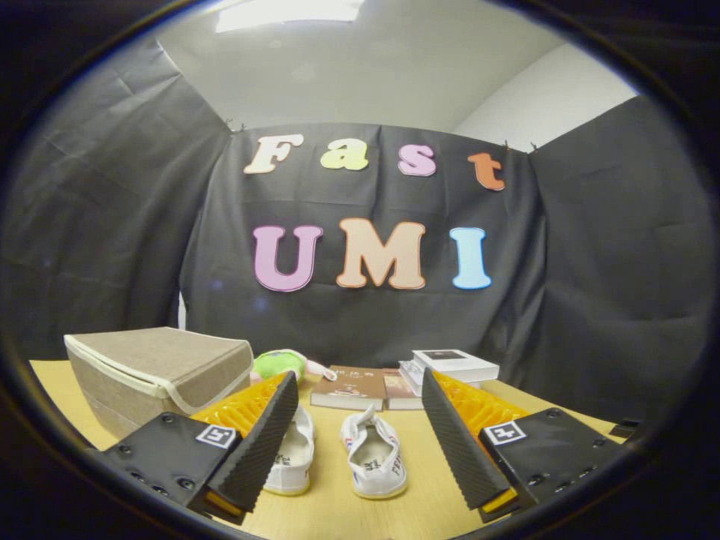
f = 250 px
What's the depth of the green plush toy at x=280, y=363 in this frame?
=> 53.8 cm
The brown book at x=352, y=386 is less than 30 cm from camera, true? True or false?
=> false
Find the distance between pixel x=284, y=189 and the camera.
=> 110.9 cm
Would pixel x=302, y=197 be more than 50 cm from the camera in this shot? True or false?
=> true
Estimate the camera's range to pixel x=223, y=186.
=> 107.9 cm
please estimate depth for pixel x=295, y=168
=> 113.3 cm
